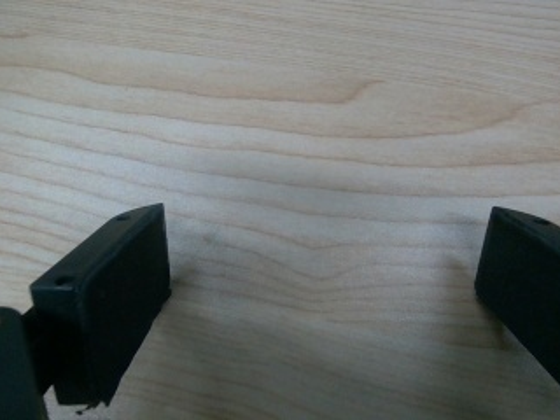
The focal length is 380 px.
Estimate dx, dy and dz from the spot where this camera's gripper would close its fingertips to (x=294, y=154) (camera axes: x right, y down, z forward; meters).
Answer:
(-0.005, -0.024, 0.008)

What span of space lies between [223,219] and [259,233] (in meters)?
0.012

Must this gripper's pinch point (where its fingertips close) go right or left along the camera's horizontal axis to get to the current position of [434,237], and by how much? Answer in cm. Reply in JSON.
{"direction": "right", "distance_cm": 3.4}

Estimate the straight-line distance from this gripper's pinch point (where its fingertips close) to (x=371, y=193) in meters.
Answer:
0.021

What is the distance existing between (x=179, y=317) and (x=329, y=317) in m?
0.038

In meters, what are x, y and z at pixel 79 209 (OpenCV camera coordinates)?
(-0.059, 0.000, 0.113)

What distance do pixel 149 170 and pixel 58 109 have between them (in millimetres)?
43

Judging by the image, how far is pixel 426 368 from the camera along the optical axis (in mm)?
91

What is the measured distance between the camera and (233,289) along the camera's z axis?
10.1cm

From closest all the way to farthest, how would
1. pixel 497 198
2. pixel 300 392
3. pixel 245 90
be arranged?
1. pixel 300 392
2. pixel 497 198
3. pixel 245 90

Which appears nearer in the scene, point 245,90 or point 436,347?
point 436,347

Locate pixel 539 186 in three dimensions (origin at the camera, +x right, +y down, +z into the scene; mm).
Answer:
(79, -7, 113)

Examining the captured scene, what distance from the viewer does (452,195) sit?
113 mm

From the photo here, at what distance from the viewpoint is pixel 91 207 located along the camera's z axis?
11.3cm

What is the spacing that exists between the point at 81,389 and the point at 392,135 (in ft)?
0.349

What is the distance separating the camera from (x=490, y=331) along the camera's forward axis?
9.5 centimetres

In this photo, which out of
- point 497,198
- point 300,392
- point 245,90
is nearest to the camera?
point 300,392

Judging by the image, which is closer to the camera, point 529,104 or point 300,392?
point 300,392

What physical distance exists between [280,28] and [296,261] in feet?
0.312

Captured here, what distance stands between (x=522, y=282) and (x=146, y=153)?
10.7 centimetres

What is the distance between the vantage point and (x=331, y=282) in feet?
0.332

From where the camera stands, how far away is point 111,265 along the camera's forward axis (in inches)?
2.62

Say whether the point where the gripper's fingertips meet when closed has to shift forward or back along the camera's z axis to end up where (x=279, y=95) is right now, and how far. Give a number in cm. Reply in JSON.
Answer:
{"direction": "forward", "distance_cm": 1.9}

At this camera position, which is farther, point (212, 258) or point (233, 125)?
point (233, 125)

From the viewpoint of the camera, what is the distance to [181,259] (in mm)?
105

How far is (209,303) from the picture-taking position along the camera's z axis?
0.099 metres

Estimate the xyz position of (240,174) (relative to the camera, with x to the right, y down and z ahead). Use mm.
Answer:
(-12, -11, 117)
